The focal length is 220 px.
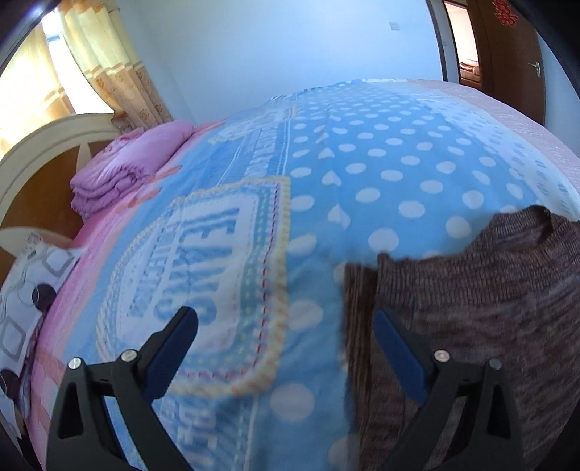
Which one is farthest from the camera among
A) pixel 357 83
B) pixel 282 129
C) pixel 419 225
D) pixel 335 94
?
pixel 357 83

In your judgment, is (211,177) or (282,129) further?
(282,129)

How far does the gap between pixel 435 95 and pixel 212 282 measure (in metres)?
0.86

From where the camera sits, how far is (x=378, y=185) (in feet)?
0.83

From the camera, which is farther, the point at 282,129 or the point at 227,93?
the point at 227,93

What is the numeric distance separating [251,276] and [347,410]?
0.478ft

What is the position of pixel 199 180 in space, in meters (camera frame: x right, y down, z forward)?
(-0.174, -0.139, 0.423)

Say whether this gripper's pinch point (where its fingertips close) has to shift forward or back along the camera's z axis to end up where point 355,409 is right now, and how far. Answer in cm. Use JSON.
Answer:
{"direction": "back", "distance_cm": 2.2}

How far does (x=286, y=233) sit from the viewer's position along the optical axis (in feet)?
0.77

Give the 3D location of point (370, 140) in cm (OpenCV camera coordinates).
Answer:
(15.4, -18.8, 33.9)

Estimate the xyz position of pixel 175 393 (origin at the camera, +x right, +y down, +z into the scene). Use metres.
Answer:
(-0.094, 0.127, 0.145)

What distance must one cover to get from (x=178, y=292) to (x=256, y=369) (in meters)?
0.13

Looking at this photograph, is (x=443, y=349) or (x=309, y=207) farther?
(x=309, y=207)

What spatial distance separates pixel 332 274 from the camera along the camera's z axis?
18.7cm

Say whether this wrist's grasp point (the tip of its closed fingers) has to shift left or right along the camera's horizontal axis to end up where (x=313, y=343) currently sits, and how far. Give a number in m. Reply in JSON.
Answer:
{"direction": "right", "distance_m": 0.022}

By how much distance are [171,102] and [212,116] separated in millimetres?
468

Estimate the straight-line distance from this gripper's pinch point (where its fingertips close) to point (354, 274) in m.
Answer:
0.06

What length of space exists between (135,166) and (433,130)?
83.0 centimetres

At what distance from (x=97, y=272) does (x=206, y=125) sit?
38.64 inches

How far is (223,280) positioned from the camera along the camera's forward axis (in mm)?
219

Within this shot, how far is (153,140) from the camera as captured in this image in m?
0.70

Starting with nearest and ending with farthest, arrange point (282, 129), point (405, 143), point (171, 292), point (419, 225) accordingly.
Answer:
point (419, 225), point (171, 292), point (405, 143), point (282, 129)

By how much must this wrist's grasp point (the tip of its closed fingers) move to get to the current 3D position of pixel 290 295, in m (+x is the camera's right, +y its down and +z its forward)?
(0.006, 0.007, 0.054)

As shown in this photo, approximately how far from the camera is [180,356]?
3.20 inches

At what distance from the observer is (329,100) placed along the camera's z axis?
24.47 inches

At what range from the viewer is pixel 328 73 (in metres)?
1.43

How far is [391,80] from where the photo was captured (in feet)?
2.54
